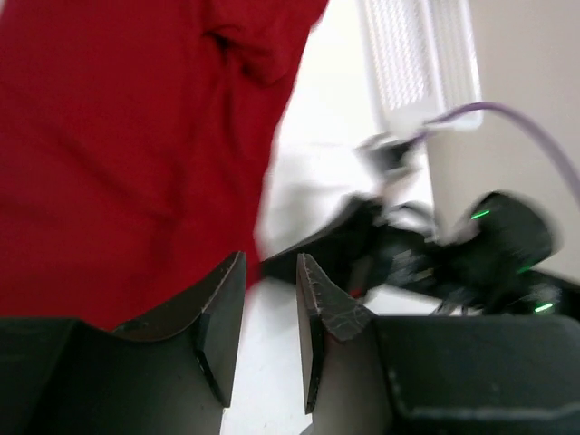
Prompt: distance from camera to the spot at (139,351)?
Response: about 4.5 centimetres

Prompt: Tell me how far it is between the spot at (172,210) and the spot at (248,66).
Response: about 17.8 centimetres

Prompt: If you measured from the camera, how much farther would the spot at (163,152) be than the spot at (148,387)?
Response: about 23.0 centimetres

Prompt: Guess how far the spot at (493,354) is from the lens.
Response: about 3.2 centimetres

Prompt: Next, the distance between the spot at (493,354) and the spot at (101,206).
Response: about 25.8 centimetres

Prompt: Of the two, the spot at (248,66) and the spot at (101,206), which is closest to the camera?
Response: the spot at (101,206)

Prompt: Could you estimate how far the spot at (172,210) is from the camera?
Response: about 28.6 centimetres

